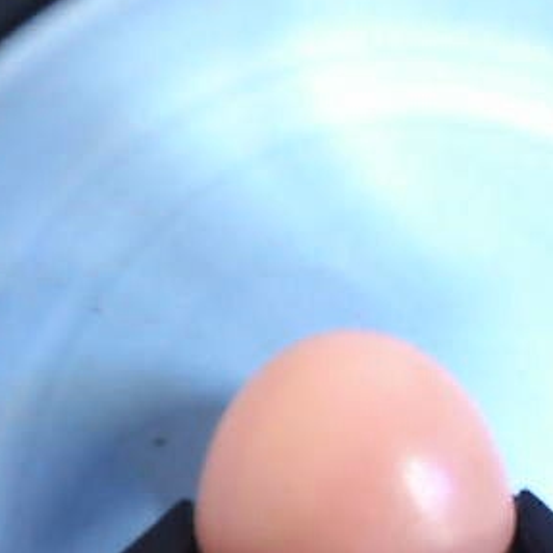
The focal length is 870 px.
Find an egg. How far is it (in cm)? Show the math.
Location: (355, 511)
Edge pixels: (199, 547), (509, 547)
Span in pixels = 509 - 199 = 310 px
Real span: about 3.6 cm
Distance = focal length * real span / span in pixels = 870 * 3.6 / 310 = 10.1 cm
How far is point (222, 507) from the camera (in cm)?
10.2
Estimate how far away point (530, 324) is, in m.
0.177
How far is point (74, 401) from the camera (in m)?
0.189
